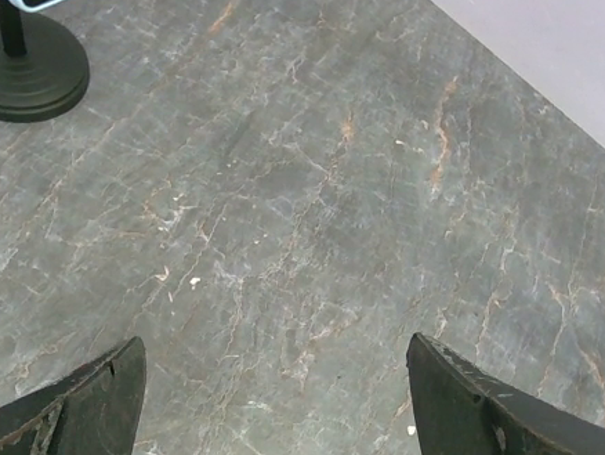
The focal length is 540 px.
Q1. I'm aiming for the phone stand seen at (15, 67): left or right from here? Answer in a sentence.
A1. Relative to the end effector, the phone stand seen at (15, 67) falls on the left.

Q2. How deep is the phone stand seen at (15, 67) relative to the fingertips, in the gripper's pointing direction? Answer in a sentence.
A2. Counting only the direction the gripper points, the phone stand seen at (15, 67) is ahead of the jaw tips by 328 mm.

